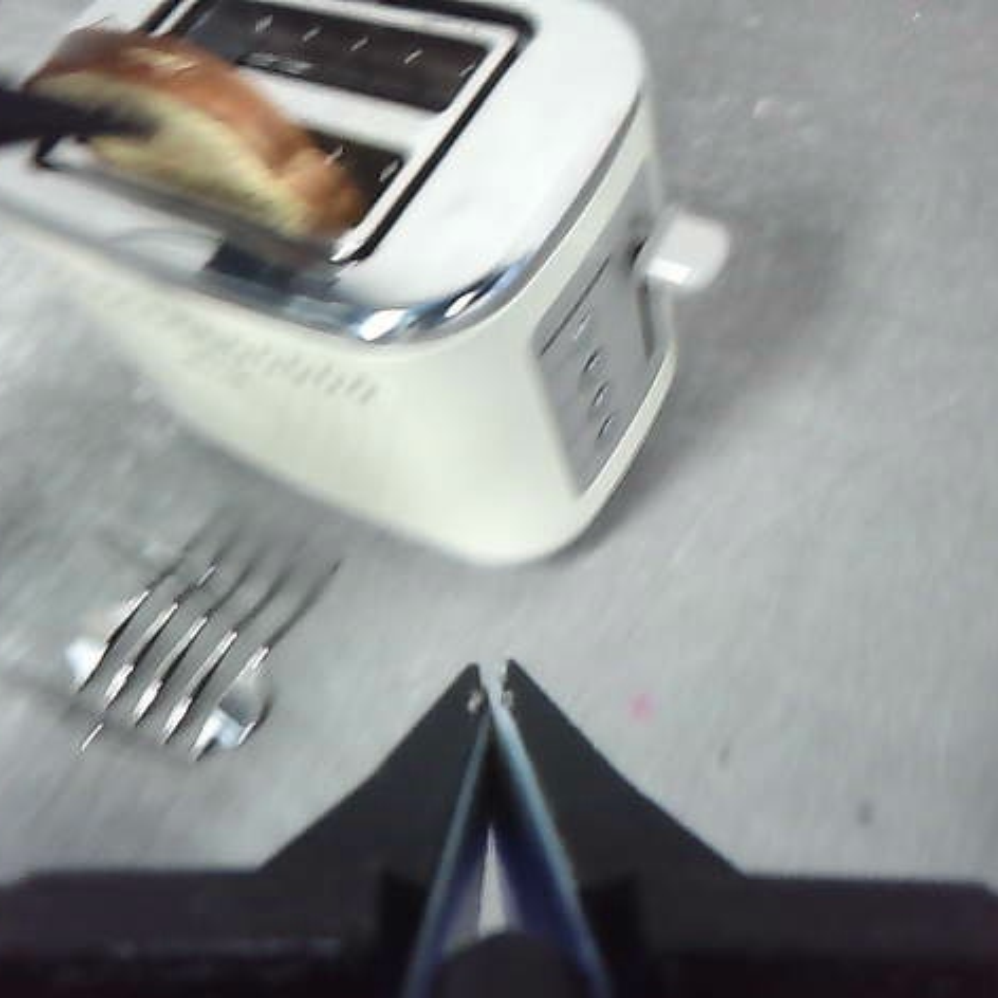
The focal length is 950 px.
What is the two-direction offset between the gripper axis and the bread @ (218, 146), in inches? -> 3.4 inches left; 2.7 inches up
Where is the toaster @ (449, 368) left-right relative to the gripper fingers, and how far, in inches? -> 0.5 inches left
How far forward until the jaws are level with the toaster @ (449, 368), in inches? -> 7.2 inches
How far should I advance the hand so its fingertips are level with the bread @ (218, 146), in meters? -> 0.215 meters
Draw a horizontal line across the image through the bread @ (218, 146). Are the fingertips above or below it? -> below
